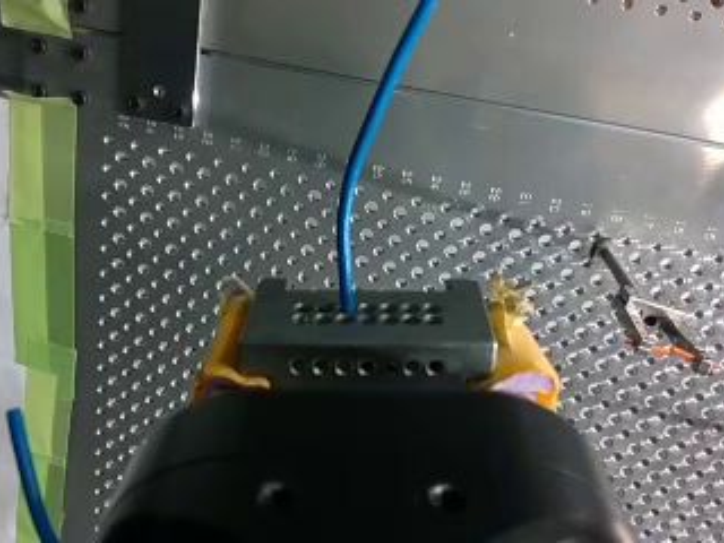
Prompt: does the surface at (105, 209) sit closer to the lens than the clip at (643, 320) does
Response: No.

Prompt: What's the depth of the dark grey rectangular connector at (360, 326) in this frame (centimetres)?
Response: 12.1 cm.

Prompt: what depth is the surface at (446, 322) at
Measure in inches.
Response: 4.8 in.

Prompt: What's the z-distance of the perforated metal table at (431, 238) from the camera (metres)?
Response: 0.468 m.

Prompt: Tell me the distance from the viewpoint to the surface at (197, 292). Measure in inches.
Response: 20.0 in.

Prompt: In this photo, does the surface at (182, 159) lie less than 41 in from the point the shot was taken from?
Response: Yes.

